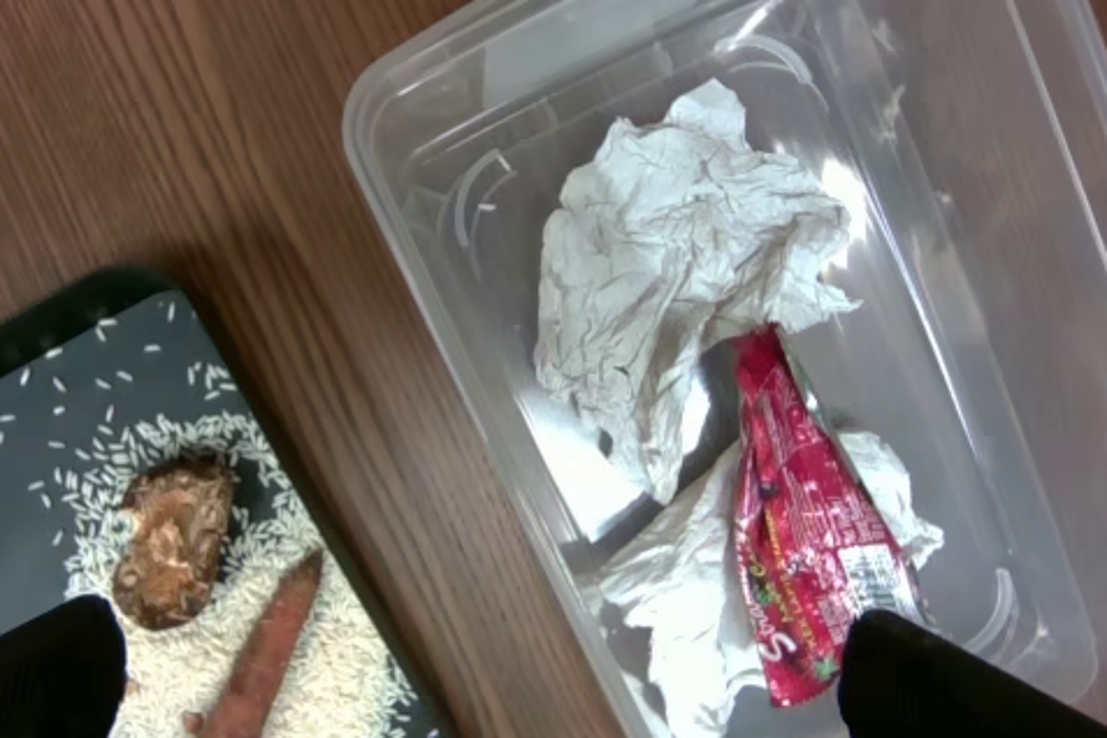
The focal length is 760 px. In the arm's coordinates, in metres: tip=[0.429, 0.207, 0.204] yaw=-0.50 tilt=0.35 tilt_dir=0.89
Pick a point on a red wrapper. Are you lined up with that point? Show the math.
Red wrapper: at (820, 558)
Spot straight below the gripper: (447, 397)
Error right in the picture ≈ 0.135 m
Error up in the picture ≈ -0.051 m
Picture right, in the arm's axes = (cos(yaw), sin(yaw)) = (cos(-0.50), sin(-0.50)) = (0.878, -0.479)
Picture up, in the arm's axes = (-sin(yaw), cos(yaw)) = (0.479, 0.878)
Move = error right · picture right + error up · picture up = 0.135 · (0.878, -0.479) + (-0.051) · (0.479, 0.878) = (0.094, -0.109) m
New position = tip + move = (0.429, 0.207) + (0.094, -0.109) = (0.523, 0.098) m
Distance to move = √(0.094² + (-0.109)²) = 0.144 m
Lined up (within 0.02 m)? 0.144 ≥ 0.02, so no
